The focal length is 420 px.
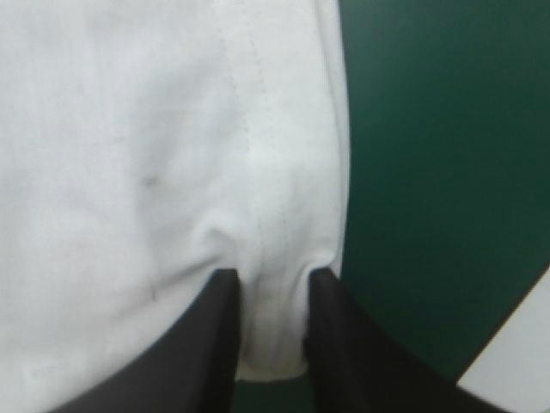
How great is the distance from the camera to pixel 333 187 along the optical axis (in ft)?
0.343

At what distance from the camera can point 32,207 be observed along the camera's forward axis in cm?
10.3

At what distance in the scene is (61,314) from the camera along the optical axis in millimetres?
112

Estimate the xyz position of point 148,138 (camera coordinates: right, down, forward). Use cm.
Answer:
(-2.9, -1.1, 10.0)

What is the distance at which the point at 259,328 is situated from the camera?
0.373 ft

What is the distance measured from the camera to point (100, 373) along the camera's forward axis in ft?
0.387

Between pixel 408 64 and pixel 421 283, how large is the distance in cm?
6.1

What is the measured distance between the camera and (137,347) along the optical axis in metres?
0.116

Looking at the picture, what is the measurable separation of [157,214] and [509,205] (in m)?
0.092

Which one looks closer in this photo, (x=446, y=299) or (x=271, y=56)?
(x=271, y=56)

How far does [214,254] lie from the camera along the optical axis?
4.27 inches

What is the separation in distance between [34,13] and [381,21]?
7.5 centimetres

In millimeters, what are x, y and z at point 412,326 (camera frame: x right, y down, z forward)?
(42, 42, 127)

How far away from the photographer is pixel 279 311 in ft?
0.369

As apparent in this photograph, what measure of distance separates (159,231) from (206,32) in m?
0.049
